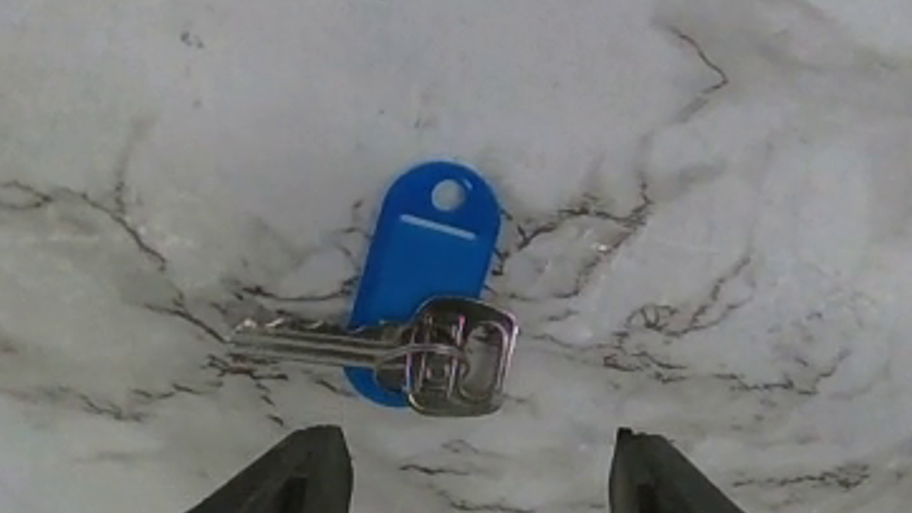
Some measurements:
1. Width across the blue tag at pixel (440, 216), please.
2.2 centimeters.
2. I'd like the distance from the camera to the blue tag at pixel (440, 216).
18.1 centimeters.
